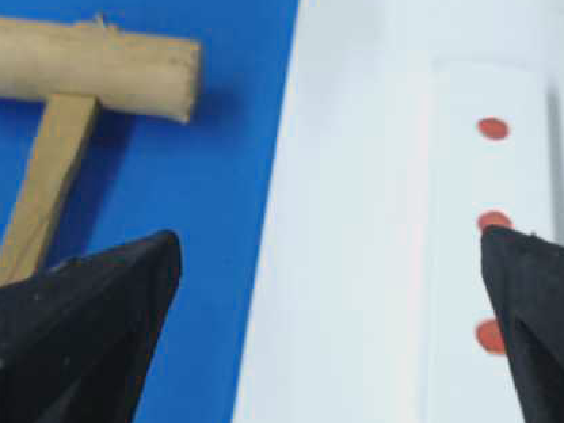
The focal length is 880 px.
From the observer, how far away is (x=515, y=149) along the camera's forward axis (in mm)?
438

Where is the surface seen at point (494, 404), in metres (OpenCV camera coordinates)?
(0.088, 0.081, 0.363)

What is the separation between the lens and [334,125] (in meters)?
0.463

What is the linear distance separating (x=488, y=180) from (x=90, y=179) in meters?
0.198

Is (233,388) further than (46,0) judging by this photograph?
No

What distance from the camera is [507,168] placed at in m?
0.431

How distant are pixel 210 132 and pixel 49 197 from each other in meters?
0.089

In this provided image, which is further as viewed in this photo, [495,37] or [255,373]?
[495,37]

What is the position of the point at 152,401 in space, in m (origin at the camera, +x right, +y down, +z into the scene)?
(-0.055, 0.082, 0.382)

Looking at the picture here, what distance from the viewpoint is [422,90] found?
476 millimetres

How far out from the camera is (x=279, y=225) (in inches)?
16.93

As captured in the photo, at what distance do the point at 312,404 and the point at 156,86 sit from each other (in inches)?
7.05

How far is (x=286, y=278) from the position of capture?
1.359 ft

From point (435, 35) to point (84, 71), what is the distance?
0.194 m

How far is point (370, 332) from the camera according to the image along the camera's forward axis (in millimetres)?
398

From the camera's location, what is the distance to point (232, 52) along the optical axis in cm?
49.2

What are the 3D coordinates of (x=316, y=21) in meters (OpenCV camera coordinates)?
(0.020, -0.109, 0.506)

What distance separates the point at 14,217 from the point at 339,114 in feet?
0.562

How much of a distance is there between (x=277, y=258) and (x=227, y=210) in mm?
36

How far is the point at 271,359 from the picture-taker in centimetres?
39.2
